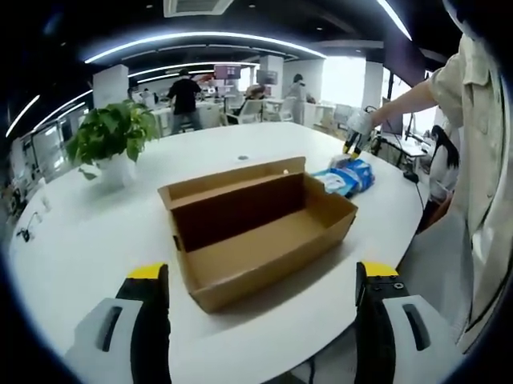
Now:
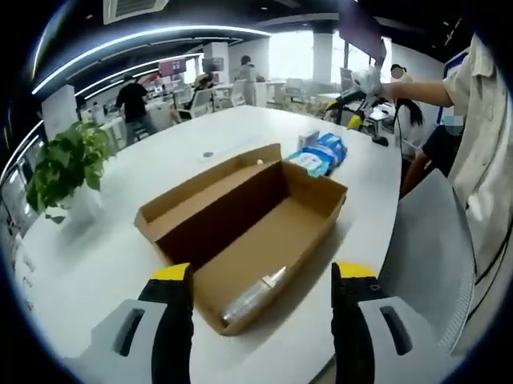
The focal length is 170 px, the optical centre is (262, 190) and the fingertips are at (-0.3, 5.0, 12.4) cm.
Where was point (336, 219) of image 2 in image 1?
[343, 239]
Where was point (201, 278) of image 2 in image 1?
[197, 256]
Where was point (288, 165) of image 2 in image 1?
[310, 178]
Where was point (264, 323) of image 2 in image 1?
[247, 310]
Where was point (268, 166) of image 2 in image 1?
[290, 175]
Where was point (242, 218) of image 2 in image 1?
[255, 215]
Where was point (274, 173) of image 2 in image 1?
[295, 183]
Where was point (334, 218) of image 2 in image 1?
[341, 236]
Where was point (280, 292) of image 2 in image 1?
[268, 284]
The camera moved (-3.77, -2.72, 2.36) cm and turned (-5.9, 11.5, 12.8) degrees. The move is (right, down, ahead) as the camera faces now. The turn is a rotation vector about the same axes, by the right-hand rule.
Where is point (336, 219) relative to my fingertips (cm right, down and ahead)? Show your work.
Match in image 1: (343, 239)
Lens distortion: too large to triangulate
Depth ~ 31.9 cm
Right of the camera ~ 14.9 cm
Down from the camera ~ 5.9 cm
From the fingertips = (right, down, depth) - fingertips = (14.9, 5.9, 31.9) - (-0.3, 5.0, 12.4) = (15.2, 0.9, 19.5) cm
Between the fingers? no
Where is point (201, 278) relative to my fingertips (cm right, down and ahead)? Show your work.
Match in image 1: (197, 256)
Lens distortion: too large to triangulate
Depth ~ 23.9 cm
Right of the camera ~ -10.1 cm
Down from the camera ~ 14.5 cm
From the fingertips = (right, down, depth) - fingertips = (-10.1, 14.5, 23.9) - (-0.3, 5.0, 12.4) = (-9.8, 9.5, 11.5) cm
Between the fingers? no
